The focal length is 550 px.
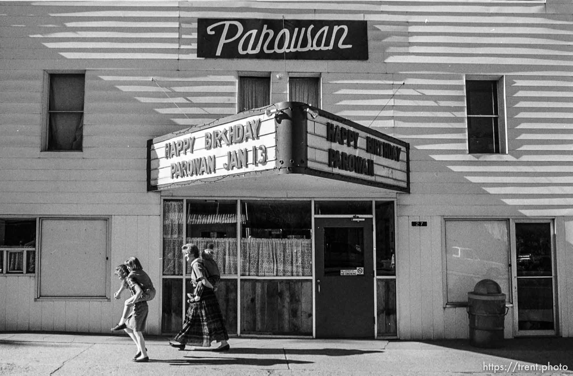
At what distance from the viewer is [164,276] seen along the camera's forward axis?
1033cm

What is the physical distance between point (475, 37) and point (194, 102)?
18.4 feet

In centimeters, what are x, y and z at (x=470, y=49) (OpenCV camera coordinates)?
(361, -272, 1087)

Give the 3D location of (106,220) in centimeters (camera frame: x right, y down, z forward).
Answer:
(-340, 62, 1046)

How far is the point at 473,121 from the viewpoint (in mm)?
10961

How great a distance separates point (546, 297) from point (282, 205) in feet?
17.7

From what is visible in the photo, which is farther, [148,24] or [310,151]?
[148,24]

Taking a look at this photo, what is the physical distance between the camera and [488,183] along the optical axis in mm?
10602

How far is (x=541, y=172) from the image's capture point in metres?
10.7

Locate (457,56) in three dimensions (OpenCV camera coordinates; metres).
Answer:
(3.35, -2.57, 10.84)

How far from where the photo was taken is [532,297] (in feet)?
35.0

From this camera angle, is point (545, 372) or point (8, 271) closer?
point (545, 372)

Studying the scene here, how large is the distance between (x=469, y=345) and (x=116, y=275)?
20.6ft

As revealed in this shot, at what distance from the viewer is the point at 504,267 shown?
10.7 m

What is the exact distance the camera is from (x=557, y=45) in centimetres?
1095

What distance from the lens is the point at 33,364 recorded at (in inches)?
319

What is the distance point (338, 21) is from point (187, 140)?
3903 millimetres

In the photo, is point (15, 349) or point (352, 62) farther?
point (352, 62)

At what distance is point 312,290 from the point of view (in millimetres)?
10367

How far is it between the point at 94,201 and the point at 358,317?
5.37 m

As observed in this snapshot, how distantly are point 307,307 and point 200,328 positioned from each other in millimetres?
2342
